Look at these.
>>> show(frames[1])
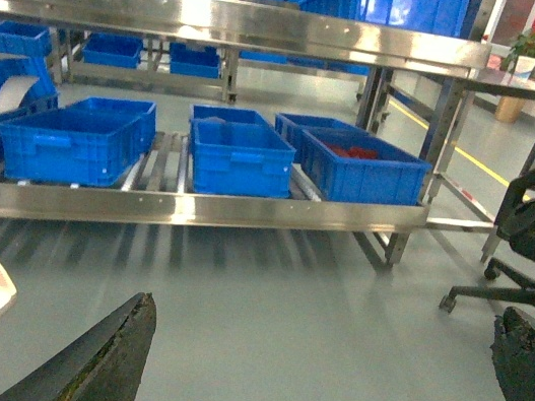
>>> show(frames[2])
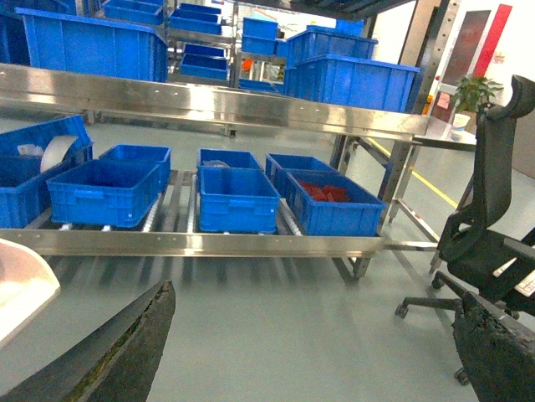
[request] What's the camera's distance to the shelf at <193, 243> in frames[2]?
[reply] 1.35 meters
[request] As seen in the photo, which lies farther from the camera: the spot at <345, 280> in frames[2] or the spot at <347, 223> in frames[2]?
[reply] the spot at <345, 280> in frames[2]
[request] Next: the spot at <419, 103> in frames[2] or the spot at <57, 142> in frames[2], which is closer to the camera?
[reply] the spot at <419, 103> in frames[2]
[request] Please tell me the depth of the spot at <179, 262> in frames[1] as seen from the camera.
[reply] 1.52 meters
